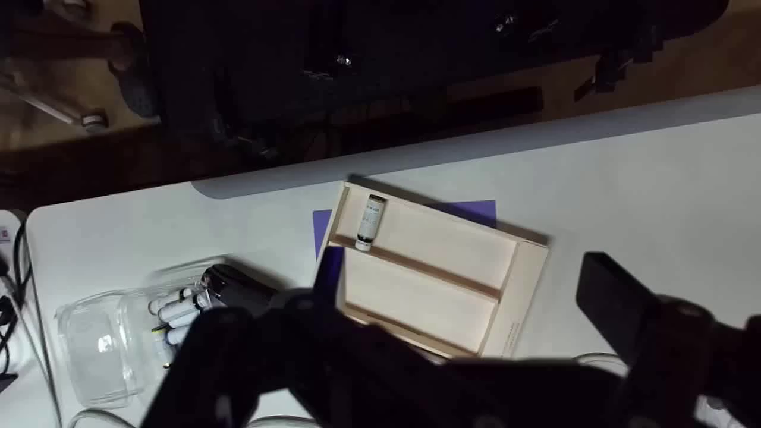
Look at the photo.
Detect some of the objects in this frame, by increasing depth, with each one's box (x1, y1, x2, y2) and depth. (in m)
1. purple paper sheet: [313, 200, 496, 258], 0.592 m
2. wooden tray: [322, 182, 548, 358], 0.602 m
3. small white bottle: [355, 194, 386, 251], 0.602 m
4. small white bottle: [153, 329, 174, 369], 0.683 m
5. clear plastic container: [56, 261, 213, 408], 0.705 m

